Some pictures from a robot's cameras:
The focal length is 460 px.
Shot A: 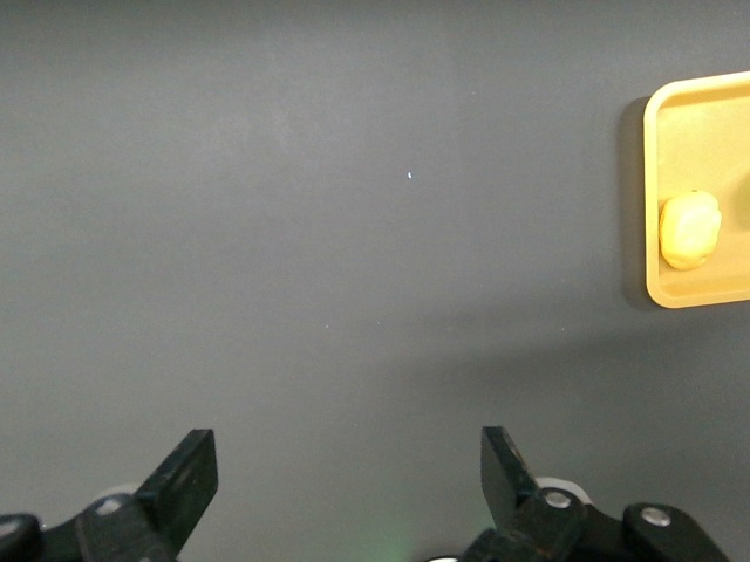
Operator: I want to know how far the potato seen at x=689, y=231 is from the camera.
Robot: Approximately 0.516 meters.
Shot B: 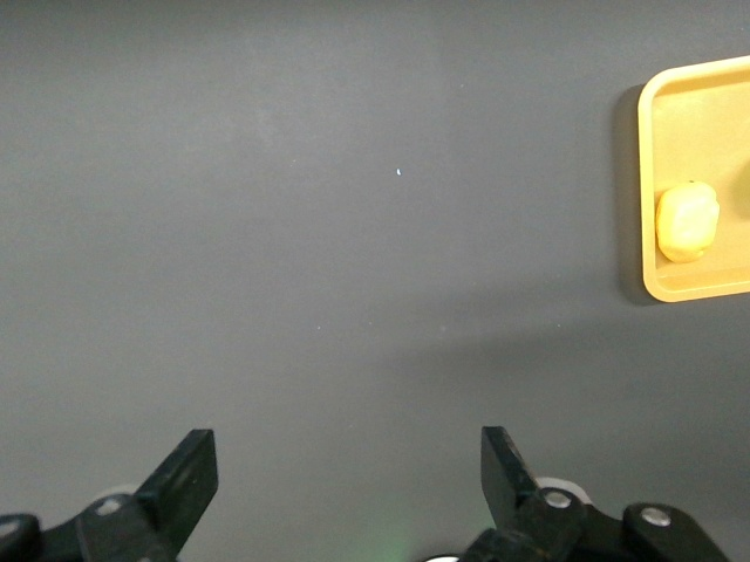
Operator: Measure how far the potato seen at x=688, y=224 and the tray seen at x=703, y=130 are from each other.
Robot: Approximately 0.117 meters.
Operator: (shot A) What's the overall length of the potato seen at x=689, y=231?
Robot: Approximately 0.090 meters.
